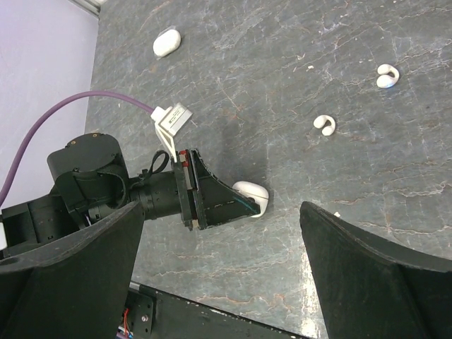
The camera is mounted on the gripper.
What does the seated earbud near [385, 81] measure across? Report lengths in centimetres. 2.2 cm
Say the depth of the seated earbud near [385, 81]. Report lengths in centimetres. 31.6 cm
